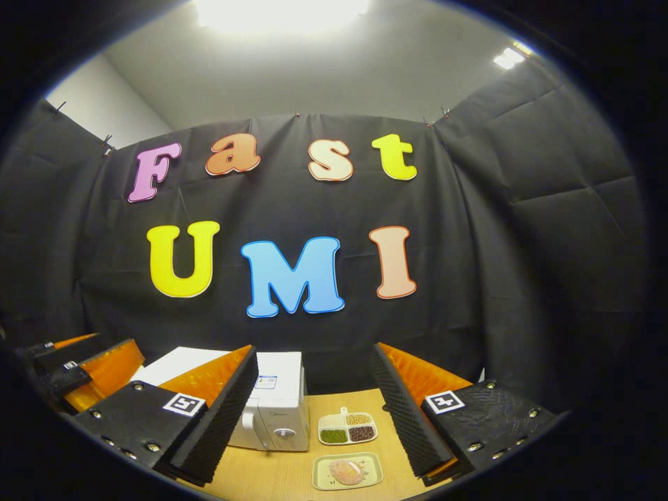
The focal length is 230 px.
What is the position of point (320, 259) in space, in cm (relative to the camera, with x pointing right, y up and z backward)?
(-4.6, -3.7, -76.3)

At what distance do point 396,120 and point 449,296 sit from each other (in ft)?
3.29

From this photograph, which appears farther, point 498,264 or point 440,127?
point 440,127

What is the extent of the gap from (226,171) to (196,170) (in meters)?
0.15

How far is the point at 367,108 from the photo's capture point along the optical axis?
1.86 m

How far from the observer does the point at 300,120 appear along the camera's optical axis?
34.47 inches

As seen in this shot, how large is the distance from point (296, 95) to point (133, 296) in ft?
7.32

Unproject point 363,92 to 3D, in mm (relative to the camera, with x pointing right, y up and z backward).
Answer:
(341, 1761, -1638)

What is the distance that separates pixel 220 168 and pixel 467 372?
1.43m

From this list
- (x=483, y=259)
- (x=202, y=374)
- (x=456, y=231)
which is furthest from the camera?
(x=456, y=231)

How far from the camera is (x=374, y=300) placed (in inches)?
29.97

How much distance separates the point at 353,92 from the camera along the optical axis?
1.65 meters

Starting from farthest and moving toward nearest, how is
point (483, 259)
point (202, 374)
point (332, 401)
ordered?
point (483, 259), point (332, 401), point (202, 374)

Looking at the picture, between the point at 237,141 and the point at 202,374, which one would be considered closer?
the point at 202,374

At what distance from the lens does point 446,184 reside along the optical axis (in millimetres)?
836

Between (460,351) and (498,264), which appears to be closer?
(498,264)

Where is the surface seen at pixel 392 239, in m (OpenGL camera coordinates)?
(0.219, 0.049, -0.807)

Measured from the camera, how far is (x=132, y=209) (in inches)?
25.37

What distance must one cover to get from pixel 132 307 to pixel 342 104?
8.083ft

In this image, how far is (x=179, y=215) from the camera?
0.70 meters

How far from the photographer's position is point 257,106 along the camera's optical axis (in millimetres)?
1689

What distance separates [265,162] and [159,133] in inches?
75.56

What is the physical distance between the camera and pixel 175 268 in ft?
2.20
